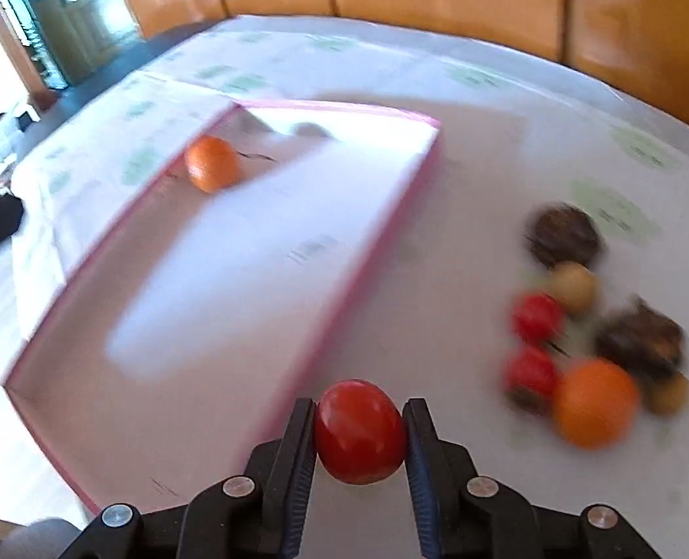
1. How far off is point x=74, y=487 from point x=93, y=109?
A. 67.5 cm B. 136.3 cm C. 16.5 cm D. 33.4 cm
A
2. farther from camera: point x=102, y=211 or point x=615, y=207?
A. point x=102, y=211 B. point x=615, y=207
A
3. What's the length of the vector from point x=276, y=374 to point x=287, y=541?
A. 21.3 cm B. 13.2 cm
B
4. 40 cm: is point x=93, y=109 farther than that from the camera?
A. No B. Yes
B
